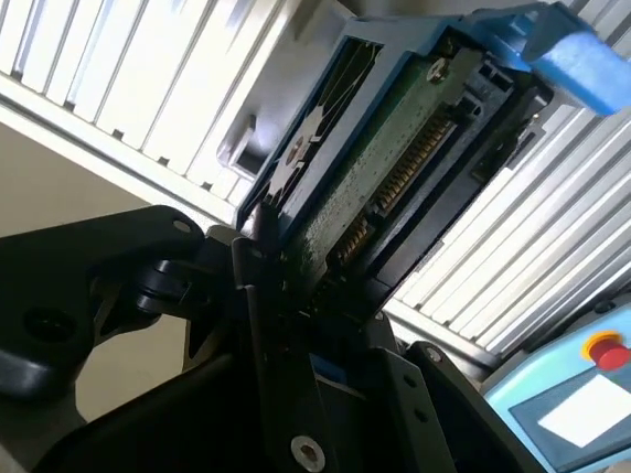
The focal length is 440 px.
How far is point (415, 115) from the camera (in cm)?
10.4
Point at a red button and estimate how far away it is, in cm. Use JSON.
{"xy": [610, 355], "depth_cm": 39.7}
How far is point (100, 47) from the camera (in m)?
0.317
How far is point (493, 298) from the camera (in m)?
0.429
